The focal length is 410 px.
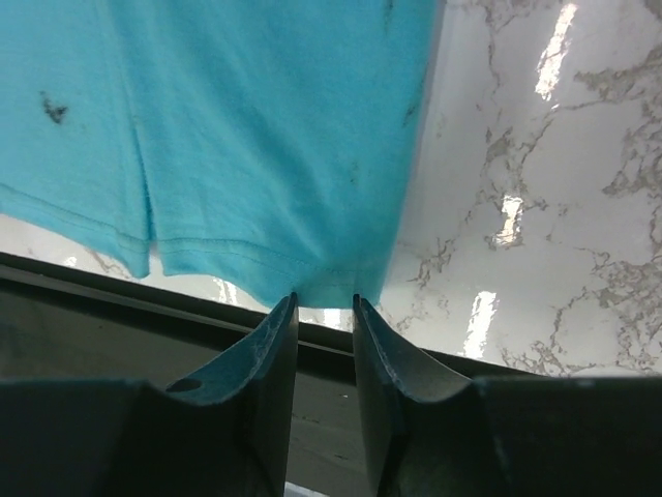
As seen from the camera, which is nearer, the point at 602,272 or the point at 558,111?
the point at 558,111

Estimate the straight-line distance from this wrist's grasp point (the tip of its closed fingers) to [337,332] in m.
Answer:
0.045

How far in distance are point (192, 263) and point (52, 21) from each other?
101mm

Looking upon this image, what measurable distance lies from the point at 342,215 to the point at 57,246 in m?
0.174

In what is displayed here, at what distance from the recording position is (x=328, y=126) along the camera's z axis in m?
0.129

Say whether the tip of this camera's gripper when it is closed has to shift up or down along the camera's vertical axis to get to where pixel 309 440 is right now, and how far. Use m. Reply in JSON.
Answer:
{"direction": "down", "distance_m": 0.093}

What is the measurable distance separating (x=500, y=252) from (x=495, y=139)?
4.0 centimetres

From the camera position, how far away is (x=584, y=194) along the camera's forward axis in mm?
120

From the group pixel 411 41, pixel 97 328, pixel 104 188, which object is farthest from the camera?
pixel 97 328

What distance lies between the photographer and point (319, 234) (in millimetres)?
149

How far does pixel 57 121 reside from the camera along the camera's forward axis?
6.49 inches

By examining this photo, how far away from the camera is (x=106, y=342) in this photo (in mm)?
256

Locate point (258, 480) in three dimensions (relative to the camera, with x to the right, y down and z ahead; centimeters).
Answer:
(-1.3, 4.1, 7.1)

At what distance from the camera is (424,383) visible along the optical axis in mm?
73

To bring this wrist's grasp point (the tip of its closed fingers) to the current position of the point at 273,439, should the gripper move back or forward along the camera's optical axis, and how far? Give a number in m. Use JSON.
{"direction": "back", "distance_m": 0.063}

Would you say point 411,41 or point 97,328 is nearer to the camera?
point 411,41

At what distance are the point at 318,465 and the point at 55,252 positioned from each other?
7.88 inches

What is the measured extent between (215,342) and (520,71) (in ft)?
0.624

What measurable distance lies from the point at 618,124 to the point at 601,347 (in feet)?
0.271

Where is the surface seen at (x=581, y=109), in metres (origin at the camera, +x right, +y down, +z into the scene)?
(0.069, -0.038, 0.109)

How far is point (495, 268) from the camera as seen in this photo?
14.4 centimetres

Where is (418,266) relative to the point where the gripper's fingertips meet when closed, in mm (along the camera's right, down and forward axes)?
(36, -14, 5)

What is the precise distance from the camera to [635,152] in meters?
0.110

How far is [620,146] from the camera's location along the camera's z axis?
111mm

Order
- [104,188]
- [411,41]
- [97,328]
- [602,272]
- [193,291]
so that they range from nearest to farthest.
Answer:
[411,41] → [602,272] → [104,188] → [193,291] → [97,328]

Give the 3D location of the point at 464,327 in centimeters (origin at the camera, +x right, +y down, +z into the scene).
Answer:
(5.5, 3.1, 16.2)

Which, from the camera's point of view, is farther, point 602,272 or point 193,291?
point 193,291
